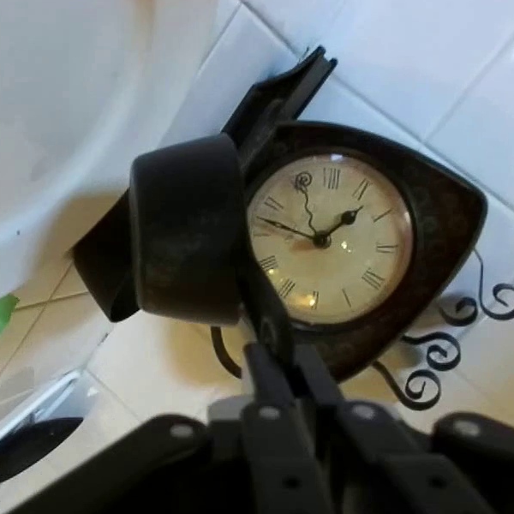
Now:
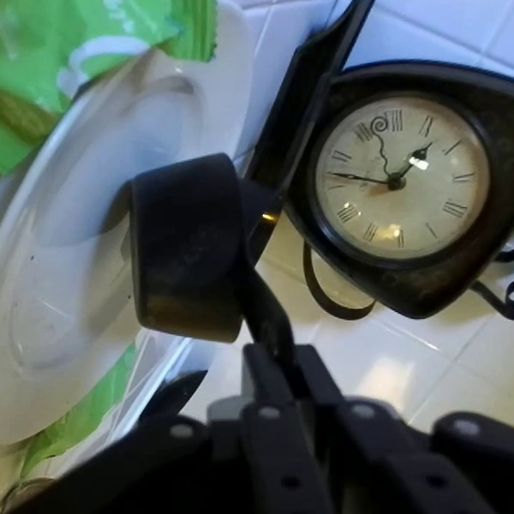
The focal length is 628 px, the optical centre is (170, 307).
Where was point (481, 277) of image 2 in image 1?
[384, 358]
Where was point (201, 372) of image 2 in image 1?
[75, 418]
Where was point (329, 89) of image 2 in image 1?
[276, 128]
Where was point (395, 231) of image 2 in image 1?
[310, 292]
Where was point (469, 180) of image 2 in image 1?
[391, 251]
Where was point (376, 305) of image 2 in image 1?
hidden
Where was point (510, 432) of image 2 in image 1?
on the gripper
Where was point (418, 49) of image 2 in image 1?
[364, 124]
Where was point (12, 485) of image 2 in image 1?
out of view
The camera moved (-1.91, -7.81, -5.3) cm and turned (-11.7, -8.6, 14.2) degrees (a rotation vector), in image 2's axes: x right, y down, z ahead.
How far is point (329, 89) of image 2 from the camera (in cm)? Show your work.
Match in image 1: (276, 128)
Lens distortion: small
Corrected for the turn = (276, 128) rotated by (11.7, 8.6, -14.2) degrees = (319, -66)
Parallax in y = -66 - 89 = -155 px
Pixels from centre = -66 - 307 = -373 px
Depth = (focal length × move down - pixels from centre × move ahead) / parallax = (628 × (-7.81) - (-373) × (-5.3)) / (-155) = (-4904.68 - 1976.9) / (-155) = -6881.58 / (-155) = 44.4 cm
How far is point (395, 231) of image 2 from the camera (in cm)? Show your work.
Match in image 1: (310, 292)
Lens distortion: small
Corrected for the turn = (310, 292) rotated by (11.7, 8.6, -14.2) degrees = (394, 109)
Parallax in y = 109 - 231 = -122 px
Pixels from centre = 109 - 307 = -198 px
Depth = (focal length × move down - pixels from centre × move ahead) / parallax = (628 × (-7.81) - (-198) × (-5.3)) / (-122) = (-4904.68 - 1049.4) / (-122) = -5954.08 / (-122) = 48.8 cm
